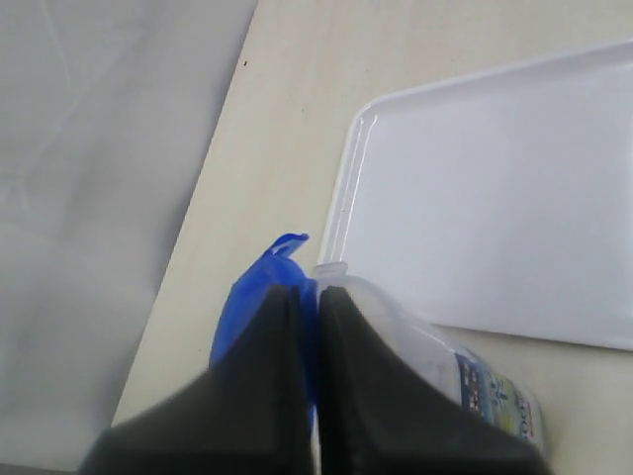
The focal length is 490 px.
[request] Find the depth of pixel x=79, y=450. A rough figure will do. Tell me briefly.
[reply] Along the camera's viewing axis, pixel x=79, y=450 is 53 centimeters out.
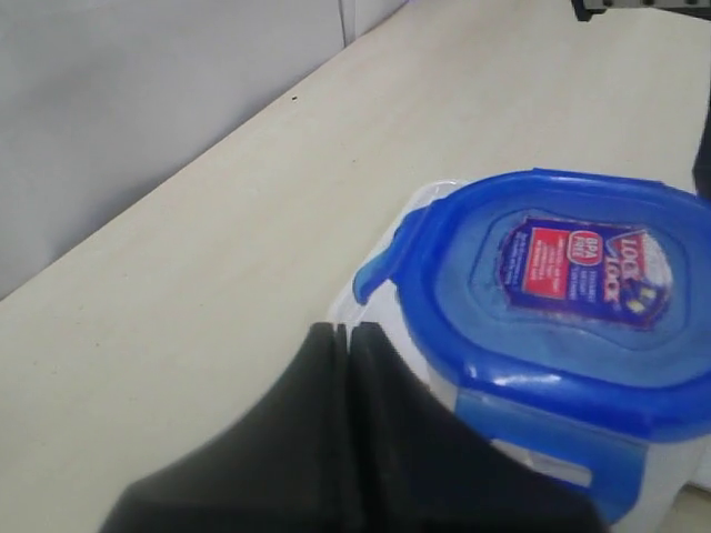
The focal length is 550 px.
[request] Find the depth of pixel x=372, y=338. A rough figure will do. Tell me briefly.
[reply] Along the camera's viewing axis, pixel x=372, y=338 is 11 centimeters out.
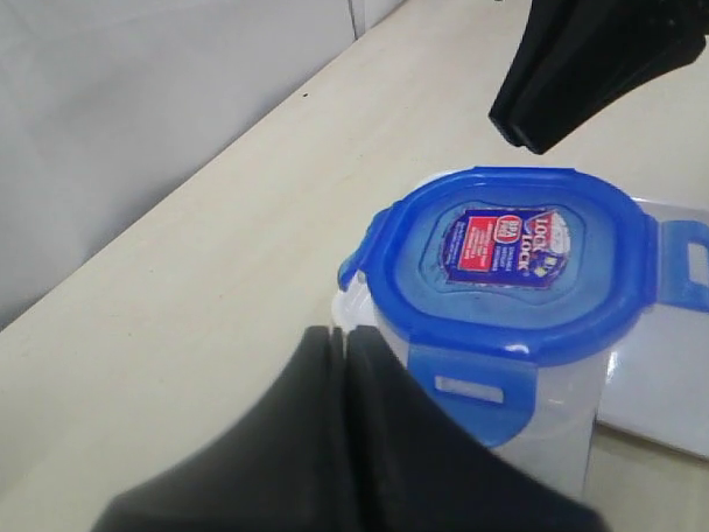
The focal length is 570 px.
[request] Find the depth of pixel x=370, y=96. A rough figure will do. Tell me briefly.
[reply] Along the camera's viewing axis, pixel x=370, y=96 is 65 centimeters out.
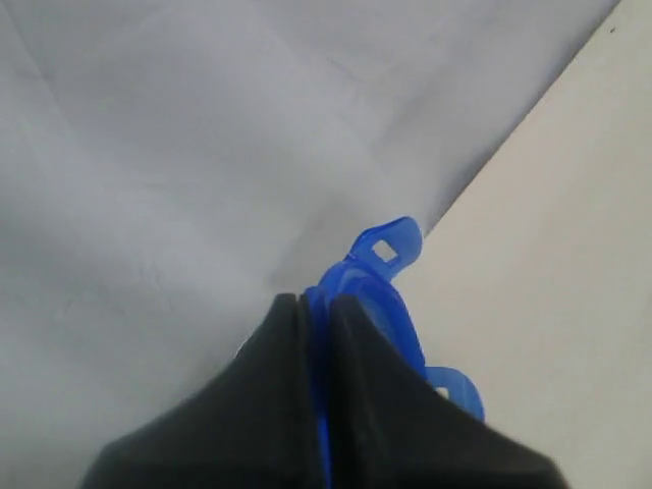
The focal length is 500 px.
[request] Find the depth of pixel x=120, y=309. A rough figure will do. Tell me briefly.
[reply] Along the camera's viewing axis, pixel x=120, y=309 is 46 centimeters out.
